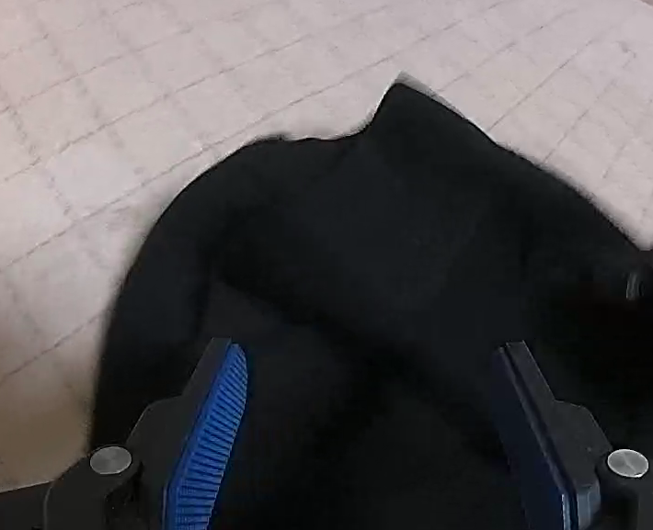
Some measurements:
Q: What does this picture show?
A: A gripper with two open jaws is over a piece of black cloth lying on a pale, grid-lined surface.
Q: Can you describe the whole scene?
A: A large piece of black fabric lies across a pale pinkish surface marked with crossing lines. Two gripper jaws reach in from the bottom of the view, one on each side, and the left one shows a ridged blue pad. The jaws are apart, with the dark fabric visible between them.
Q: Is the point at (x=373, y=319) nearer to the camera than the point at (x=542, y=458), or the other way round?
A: the point at (x=542, y=458)
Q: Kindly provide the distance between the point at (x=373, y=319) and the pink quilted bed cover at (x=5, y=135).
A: 16.7 cm
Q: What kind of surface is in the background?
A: A pale pinkish surface with a grid of lines
